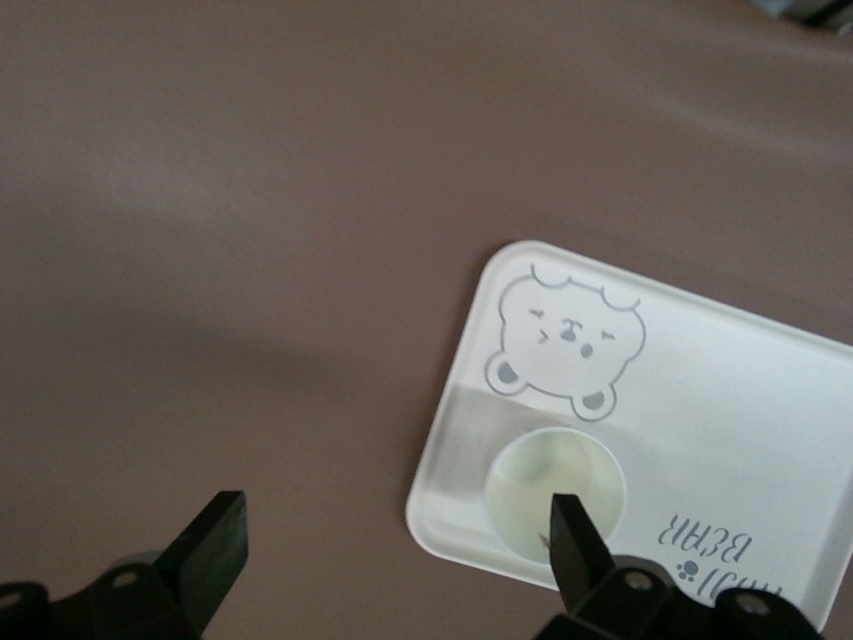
Measured left/right from the fingertips, the tray near 717,406 sits 21.0 cm to the right.
Moving straight along its axis, the tool tip reaches the level of the tray near 717,406 after 19.4 cm.
